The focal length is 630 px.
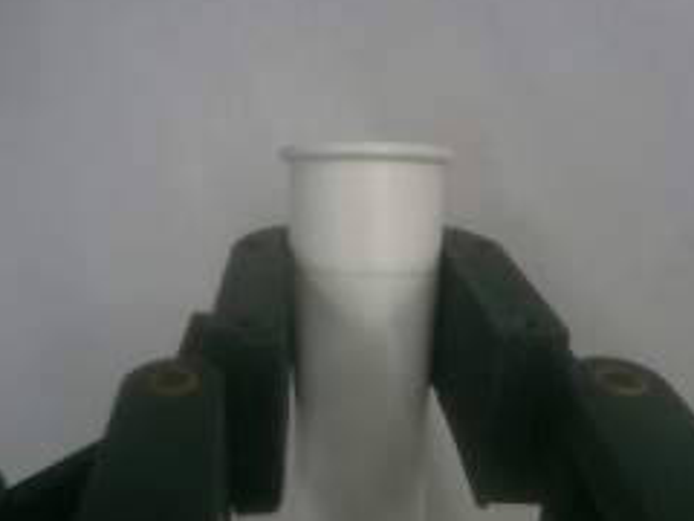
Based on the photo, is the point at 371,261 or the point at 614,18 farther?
the point at 614,18

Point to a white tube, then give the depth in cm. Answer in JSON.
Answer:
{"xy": [365, 235], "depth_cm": 7.6}

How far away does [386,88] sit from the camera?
15.4 cm

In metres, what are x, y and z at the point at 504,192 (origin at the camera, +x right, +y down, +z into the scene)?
(0.036, -0.016, 0.147)

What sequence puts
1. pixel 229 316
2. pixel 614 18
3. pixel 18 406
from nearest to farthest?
1. pixel 229 316
2. pixel 18 406
3. pixel 614 18

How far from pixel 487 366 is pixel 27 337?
0.11 meters

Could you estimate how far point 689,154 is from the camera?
5.85 inches

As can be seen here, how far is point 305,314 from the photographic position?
8.2cm

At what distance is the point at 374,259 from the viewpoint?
76 mm

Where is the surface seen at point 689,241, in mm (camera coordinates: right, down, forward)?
(75, -4, 144)

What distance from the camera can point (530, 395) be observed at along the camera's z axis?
71 mm

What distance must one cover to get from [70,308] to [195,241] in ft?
0.11

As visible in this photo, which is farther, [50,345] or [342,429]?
[50,345]

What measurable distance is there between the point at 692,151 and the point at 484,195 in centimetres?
4.9

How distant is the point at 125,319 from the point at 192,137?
0.153ft

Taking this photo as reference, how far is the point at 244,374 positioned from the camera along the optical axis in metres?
0.07

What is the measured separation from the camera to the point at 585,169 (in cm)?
14.8

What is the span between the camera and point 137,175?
14.9cm
